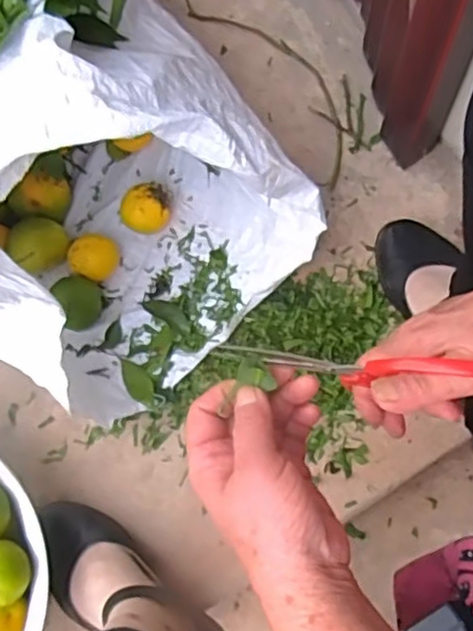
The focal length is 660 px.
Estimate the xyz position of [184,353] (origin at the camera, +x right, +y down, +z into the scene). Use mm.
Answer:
(-57, 45, 735)

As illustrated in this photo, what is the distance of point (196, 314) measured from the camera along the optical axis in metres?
0.75

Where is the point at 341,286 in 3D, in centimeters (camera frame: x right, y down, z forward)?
(12.2, -3.0, 76.0)

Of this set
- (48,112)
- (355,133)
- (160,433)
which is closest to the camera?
(48,112)

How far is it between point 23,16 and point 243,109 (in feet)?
0.66

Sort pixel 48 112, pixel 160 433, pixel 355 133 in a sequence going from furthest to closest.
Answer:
pixel 355 133, pixel 160 433, pixel 48 112

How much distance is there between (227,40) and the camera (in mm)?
864

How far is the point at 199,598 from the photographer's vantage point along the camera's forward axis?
0.65 metres

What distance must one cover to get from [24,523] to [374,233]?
0.49 meters

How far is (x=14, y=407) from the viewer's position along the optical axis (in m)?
0.75

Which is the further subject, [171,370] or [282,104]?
[282,104]

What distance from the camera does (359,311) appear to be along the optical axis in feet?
2.45

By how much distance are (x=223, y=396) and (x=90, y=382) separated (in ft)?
1.32

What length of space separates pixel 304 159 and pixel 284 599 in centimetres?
61.1

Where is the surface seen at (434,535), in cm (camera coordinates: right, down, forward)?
(24.1, 26.8, 76.3)

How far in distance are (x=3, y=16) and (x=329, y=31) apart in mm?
461

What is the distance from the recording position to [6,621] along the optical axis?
605 millimetres

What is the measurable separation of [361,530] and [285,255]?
344 millimetres

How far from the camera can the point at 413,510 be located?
2.539ft

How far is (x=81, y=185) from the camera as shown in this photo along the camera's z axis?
813 millimetres

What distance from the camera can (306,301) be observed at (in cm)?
74.9

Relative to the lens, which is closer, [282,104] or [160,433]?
[160,433]
